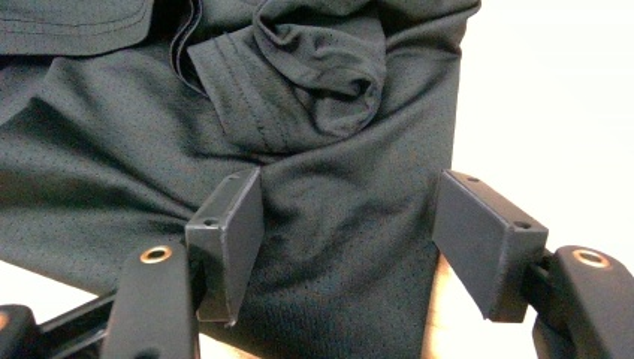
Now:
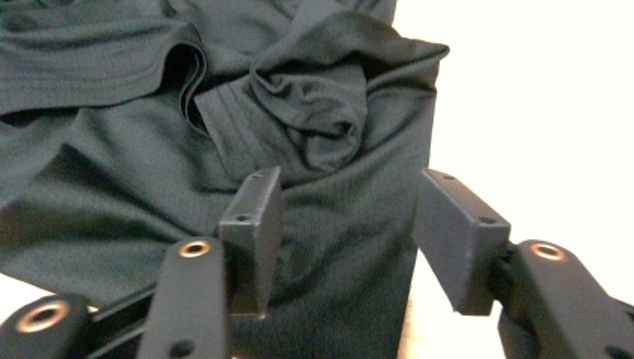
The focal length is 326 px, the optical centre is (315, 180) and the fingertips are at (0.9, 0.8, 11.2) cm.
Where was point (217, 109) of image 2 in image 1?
[214, 63]
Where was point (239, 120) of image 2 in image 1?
[240, 75]
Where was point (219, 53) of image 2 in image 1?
[217, 0]
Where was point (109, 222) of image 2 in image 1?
[86, 187]
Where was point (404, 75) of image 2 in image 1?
[427, 33]
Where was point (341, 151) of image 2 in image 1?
[356, 115]
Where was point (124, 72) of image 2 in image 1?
[106, 18]
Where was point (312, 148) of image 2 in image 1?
[323, 111]
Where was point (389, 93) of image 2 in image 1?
[410, 52]
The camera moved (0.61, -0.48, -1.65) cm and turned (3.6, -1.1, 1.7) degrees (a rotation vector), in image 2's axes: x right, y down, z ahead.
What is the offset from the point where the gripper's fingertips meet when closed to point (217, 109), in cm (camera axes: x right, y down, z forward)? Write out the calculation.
In image 1: (214, 63)
Lens distortion: small
With the camera's turn undone = (214, 63) rotated by (-3.6, 1.1, -1.7) degrees = (220, 89)
Parallax in y = 89 - 109 = -20 px
Pixels from centre = 89 - 180 = -91 px
Depth = (focal length · move down - pixels from centre · move ahead) / parallax = (326 · (-0.48) - (-91) · (-1.65)) / (-20) = (-156.48 - 150.15) / (-20) = -306.63 / (-20) = 15.3 cm
Right of the camera = (x - centre x) · depth / focal length = (217 - 315) · 15.3 / 326 = -4.6 cm
Down from the camera = (y - centre y) · depth / focal length = (109 - 180) · 15.3 / 326 = -3.3 cm
Offset = (right, down, depth) - fingertips = (-4.6, -3.3, 15.3) - (0.9, 0.8, 11.2) = (-5.5, -4.1, 4.1) cm
Between the fingers? no
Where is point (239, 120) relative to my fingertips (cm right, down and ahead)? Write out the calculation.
In image 1: (240, 75)
Lens distortion: small
With the camera's turn undone = (240, 75) rotated by (-3.6, 1.1, -1.7) degrees = (245, 100)
Parallax in y = 100 - 120 = -20 px
Pixels from centre = 100 - 180 = -80 px
Depth = (focal length · move down - pixels from centre · move ahead) / parallax = (326 · (-0.48) - (-80) · (-1.65)) / (-20) = (-156.48 - 132) / (-20) = -288.48 / (-20) = 14.4 cm
Right of the camera = (x - centre x) · depth / focal length = (239 - 315) · 14.4 / 326 = -3.4 cm
Down from the camera = (y - centre y) · depth / focal length = (120 - 180) · 14.4 / 326 = -2.7 cm
Offset = (right, down, depth) - fingertips = (-3.4, -2.7, 14.4) - (0.9, 0.8, 11.2) = (-4.3, -3.5, 3.2) cm
Between the fingers? no
